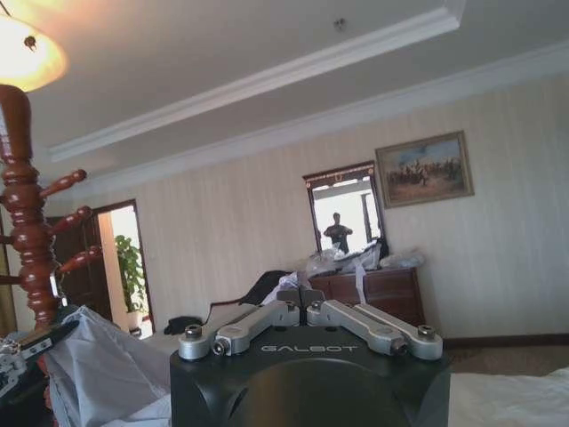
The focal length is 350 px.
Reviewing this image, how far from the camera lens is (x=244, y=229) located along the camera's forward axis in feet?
13.323

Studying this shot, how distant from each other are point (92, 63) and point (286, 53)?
1317 millimetres

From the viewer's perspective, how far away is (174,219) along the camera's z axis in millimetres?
4425

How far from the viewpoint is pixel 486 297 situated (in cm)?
316.6

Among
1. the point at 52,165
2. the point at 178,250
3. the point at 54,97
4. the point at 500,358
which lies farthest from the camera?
the point at 178,250

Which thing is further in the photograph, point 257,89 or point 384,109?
point 384,109

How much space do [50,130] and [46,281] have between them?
116.99 inches

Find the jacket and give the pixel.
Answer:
[99,365]

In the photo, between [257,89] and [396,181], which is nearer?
[257,89]

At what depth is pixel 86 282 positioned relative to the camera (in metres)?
4.792

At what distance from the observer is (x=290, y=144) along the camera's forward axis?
3836 mm

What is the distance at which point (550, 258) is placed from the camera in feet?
9.781

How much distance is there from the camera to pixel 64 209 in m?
4.919

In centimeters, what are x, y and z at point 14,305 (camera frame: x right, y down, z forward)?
(-315.0, 106.3, 410.2)

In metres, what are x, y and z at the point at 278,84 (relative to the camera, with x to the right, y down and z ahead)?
(-0.010, -1.052, 2.785)

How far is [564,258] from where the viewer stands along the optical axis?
294.6cm

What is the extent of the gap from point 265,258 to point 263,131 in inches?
56.69

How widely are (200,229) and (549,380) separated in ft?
11.767
